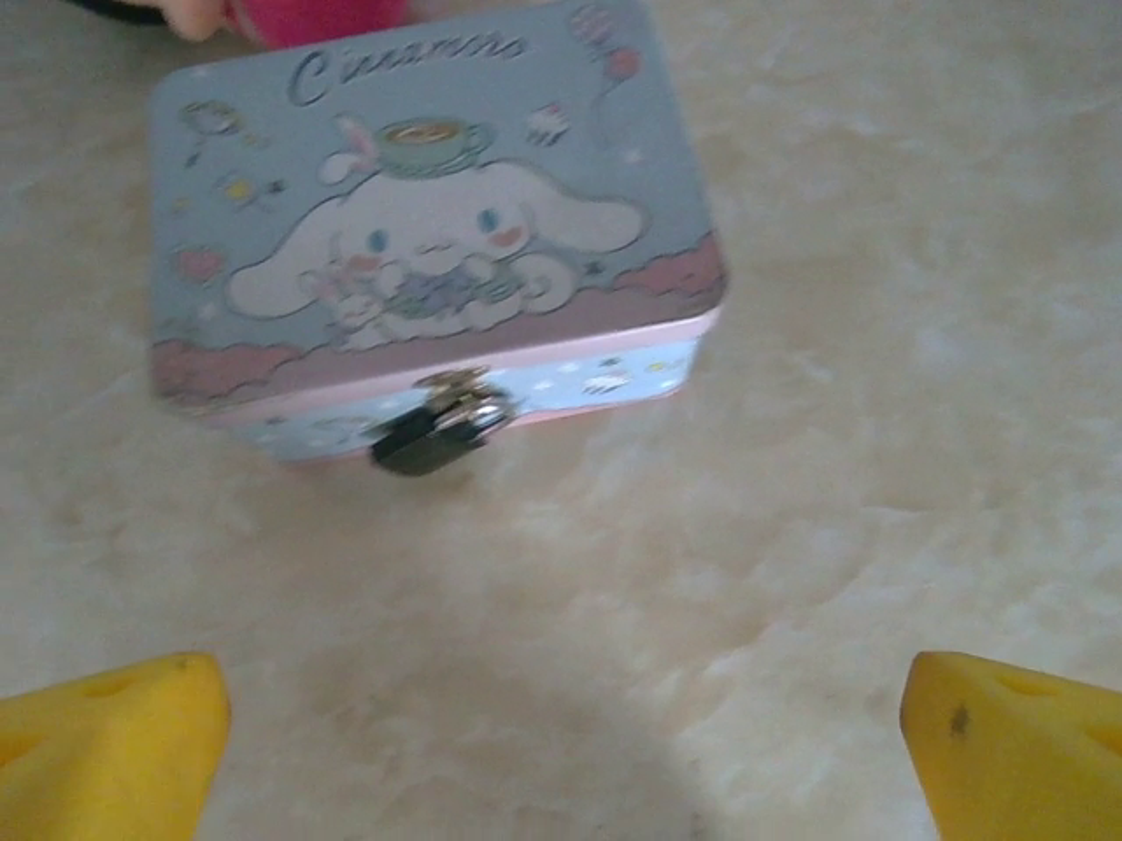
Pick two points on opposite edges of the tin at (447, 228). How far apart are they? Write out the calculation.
Physical size ~ 17.4 cm
Opposite edges: (150, 284), (702, 181)
Apparent size = sqrt((702 - 150)**2 + (284 - 181)**2) = 562 px
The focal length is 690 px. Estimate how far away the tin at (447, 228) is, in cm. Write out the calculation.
Depth = focal length * physical size / apparent size = 690 * 17.4 / 562 = 21.4 cm
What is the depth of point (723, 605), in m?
0.25
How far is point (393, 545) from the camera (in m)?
0.26
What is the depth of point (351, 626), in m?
0.25
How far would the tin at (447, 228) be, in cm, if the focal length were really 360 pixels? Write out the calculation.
Depth = focal length * physical size / apparent size = 360 * 17.4 / 562 = 11.1 cm
